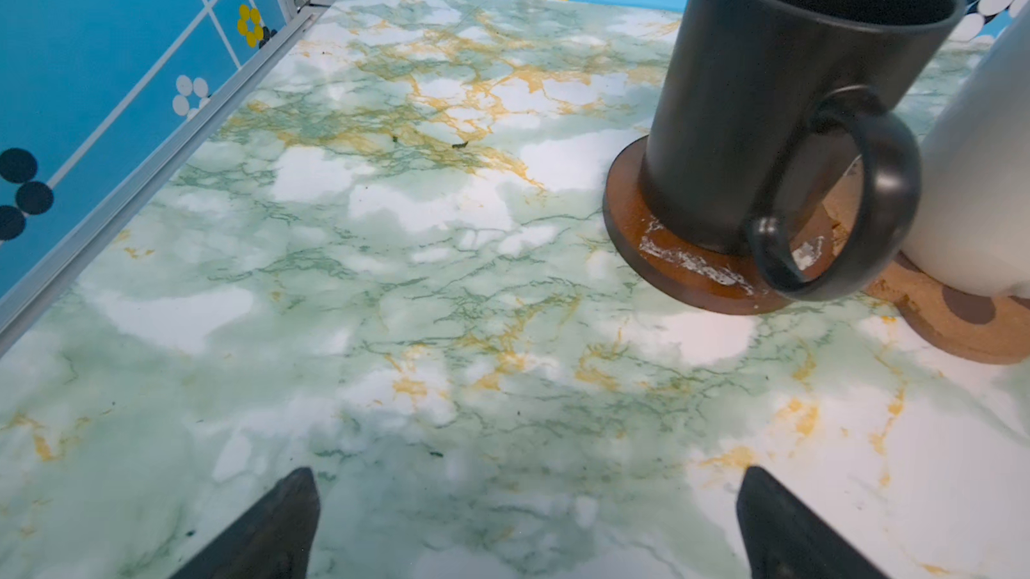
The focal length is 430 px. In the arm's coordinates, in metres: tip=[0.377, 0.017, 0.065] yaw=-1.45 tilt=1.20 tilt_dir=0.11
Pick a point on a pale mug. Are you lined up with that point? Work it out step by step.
Pale mug: at (1013, 226)
Going straight down, the gripper lands at: (512, 542)
Error right in the image ≈ 0.184 m
Error up in the image ≈ 0.085 m
Image right, in the arm's axes = (cos(yaw), sin(yaw)) = (cos(-1.45), sin(-1.45)) = (0.121, -0.993)
Image up, in the arm's axes = (-sin(yaw), cos(yaw)) = (0.993, 0.121)
Move = error right × image right + error up × image up = 0.184 × (0.121, -0.993) + 0.085 × (0.993, 0.121) = (0.107, -0.172) m
New position = tip + move = (0.377, 0.017) + (0.107, -0.172) = (0.484, -0.155) m
Length of the move = √(0.107² + (-0.172)²) = 0.203 m
Lined up (within 0.02 m)? 0.203 ≥ 0.02, so no
